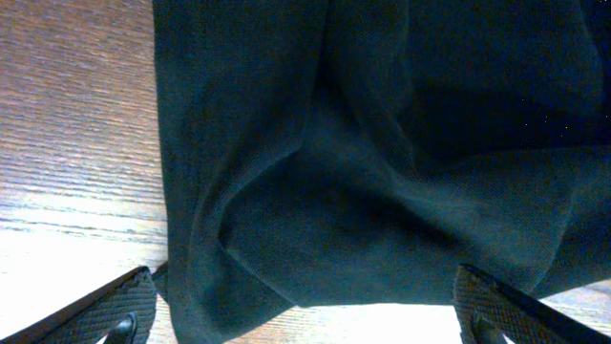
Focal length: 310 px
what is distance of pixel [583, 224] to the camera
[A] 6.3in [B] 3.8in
A
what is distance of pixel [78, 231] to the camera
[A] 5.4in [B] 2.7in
A
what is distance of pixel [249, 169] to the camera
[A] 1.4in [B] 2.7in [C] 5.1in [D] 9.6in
C
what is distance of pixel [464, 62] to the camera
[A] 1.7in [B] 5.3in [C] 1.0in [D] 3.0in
B
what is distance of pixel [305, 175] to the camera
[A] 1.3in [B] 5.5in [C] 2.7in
B
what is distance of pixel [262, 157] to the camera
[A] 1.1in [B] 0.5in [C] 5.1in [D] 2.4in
C
